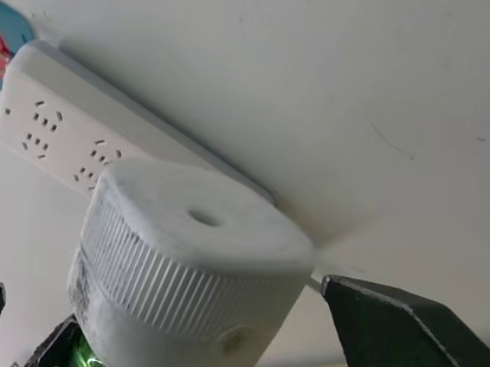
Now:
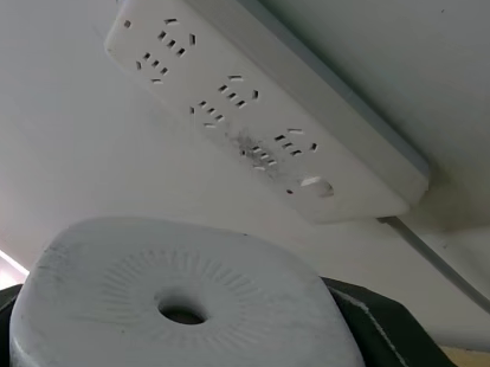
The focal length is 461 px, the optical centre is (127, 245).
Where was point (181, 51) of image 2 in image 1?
[54, 127]
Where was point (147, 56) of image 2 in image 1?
[29, 136]
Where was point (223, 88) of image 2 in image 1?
[93, 153]
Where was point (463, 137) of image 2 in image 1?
[285, 167]
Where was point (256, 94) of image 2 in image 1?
[119, 153]
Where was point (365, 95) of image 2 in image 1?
[206, 144]
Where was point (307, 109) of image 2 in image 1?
[159, 159]
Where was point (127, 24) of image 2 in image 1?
[7, 111]
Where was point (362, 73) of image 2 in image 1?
[198, 128]
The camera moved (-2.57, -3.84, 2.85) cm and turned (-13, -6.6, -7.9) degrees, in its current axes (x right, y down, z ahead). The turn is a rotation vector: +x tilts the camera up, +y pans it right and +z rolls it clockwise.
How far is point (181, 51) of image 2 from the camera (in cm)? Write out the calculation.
Same point in image 1: (54, 127)
Lens distortion: small
Without the rotation = (54, 127) rotated by (13, 6.6, 7.9) degrees = (129, 2)
Disparity in x = 129 - 181 = -52 px
Pixels from centre = 129 - 127 = 2 px
Depth = (focal length × move right - pixels from centre × move ahead) / disparity = (461 × (-2.57) - 2 × 2.85) / (-52) = (-1184.77 - 5.7) / (-52) = -1190.47 / (-52) = 22.9 cm
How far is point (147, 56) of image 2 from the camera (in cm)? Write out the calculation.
Same point in image 1: (29, 136)
Lens distortion: small
Without the rotation = (29, 136) rotated by (13, 6.6, 7.9) degrees = (102, 10)
Disparity in y = 10 - 56 = -46 px
Pixels from centre = 10 - 245 = -235 px
Depth = (focal length × move down - pixels from centre × move ahead) / disparity = (461 × (-3.84) - (-235) × 2.85) / (-46) = (-1770.24 - (-669.75)) / (-46) = -1100.49 / (-46) = 23.9 cm
